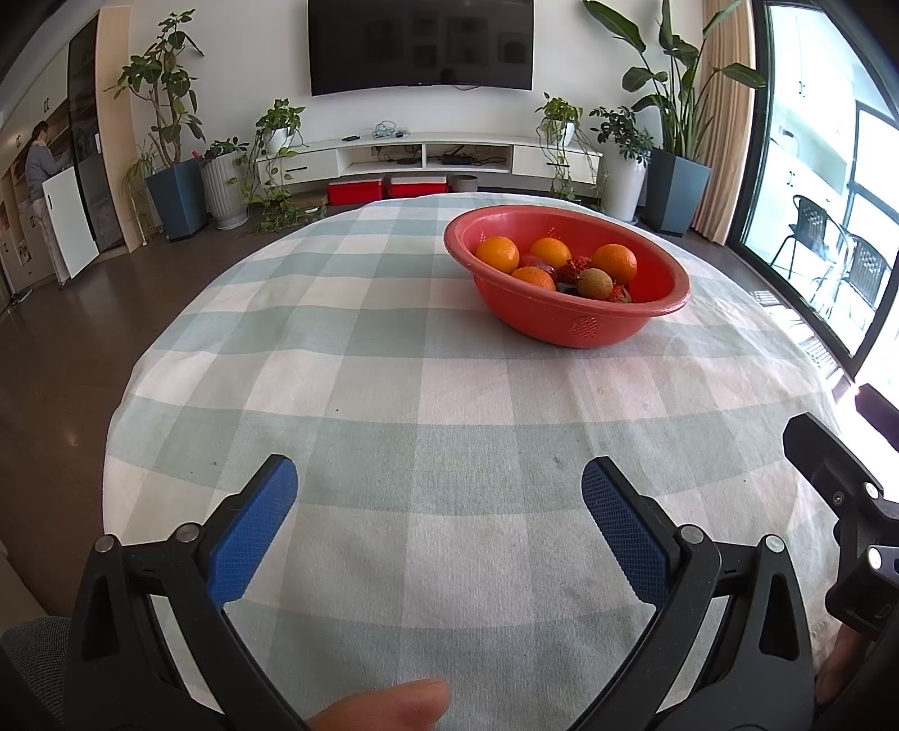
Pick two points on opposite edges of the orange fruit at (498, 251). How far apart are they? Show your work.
True size ≈ 3.4 cm
Endpoints: (481, 243), (519, 262)
Size in pixels = √((519 - 481)² + (262 - 243)²) = 42 px
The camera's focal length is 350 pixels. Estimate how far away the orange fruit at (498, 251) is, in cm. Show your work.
Depth = focal length × true size / size in pixels = 350 × 3.4 / 42 = 28.3 cm
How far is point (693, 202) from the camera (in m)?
1.603
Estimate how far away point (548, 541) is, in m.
0.137
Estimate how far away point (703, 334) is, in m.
0.254
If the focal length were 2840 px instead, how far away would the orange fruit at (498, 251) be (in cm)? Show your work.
Depth = focal length × true size / size in pixels = 2840 × 3.4 / 42 = 229.9 cm
